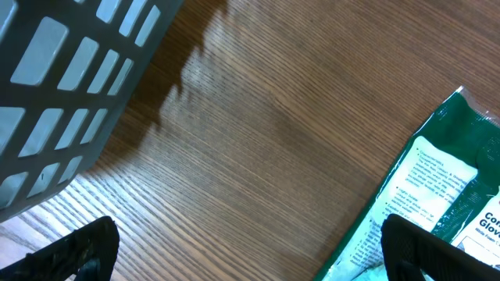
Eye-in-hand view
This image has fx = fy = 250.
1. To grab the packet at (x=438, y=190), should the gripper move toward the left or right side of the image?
Right
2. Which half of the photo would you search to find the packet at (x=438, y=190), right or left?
Right
